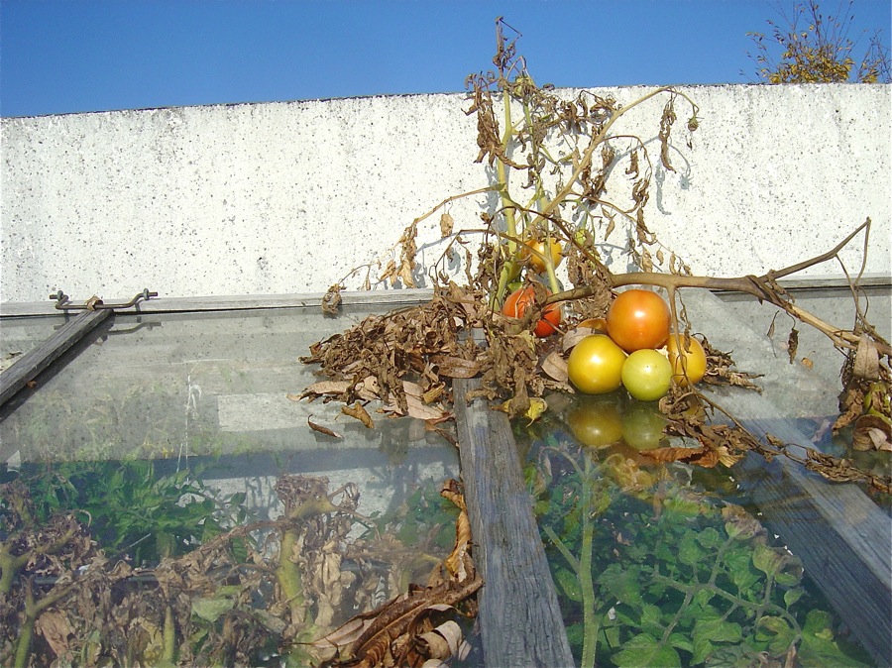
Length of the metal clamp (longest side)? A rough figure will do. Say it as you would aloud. thirteen centimetres
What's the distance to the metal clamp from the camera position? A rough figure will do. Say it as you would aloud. one hundred forty-one centimetres
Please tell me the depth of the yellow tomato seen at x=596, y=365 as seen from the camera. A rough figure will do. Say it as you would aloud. one hundred seven centimetres
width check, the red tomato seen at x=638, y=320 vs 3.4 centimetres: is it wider yes
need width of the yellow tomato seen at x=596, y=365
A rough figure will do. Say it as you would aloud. six centimetres
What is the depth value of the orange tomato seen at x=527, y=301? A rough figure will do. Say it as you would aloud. one hundred fourteen centimetres
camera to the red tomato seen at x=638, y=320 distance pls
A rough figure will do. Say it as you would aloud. one hundred four centimetres
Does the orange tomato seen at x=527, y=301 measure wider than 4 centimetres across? yes
